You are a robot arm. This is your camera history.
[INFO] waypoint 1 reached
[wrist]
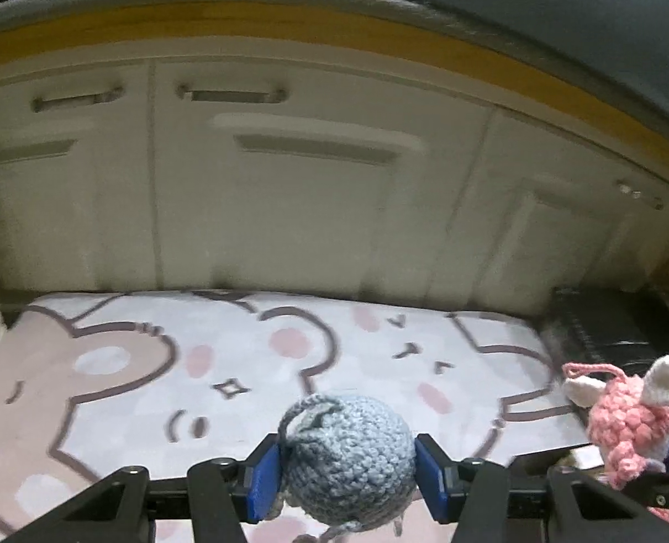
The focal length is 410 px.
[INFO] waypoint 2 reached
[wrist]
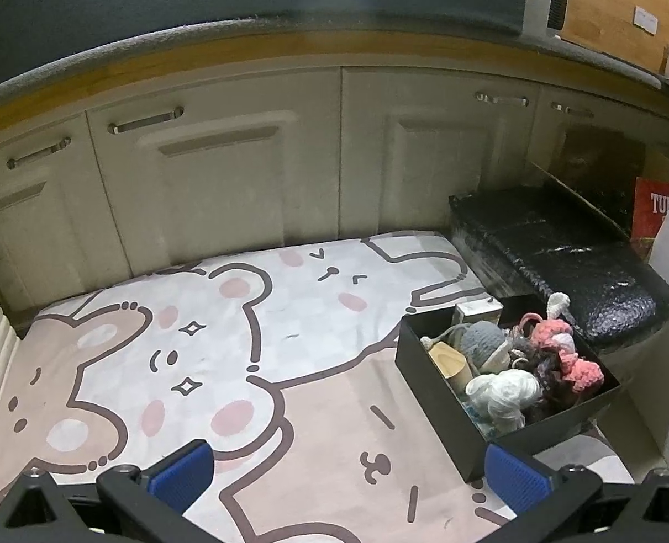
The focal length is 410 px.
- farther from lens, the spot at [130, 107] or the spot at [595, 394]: spot at [130, 107]
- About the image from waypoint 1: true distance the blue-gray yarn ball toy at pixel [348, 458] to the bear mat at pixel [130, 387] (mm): 337
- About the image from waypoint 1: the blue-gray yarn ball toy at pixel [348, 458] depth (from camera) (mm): 118
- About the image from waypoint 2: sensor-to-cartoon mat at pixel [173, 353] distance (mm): 489
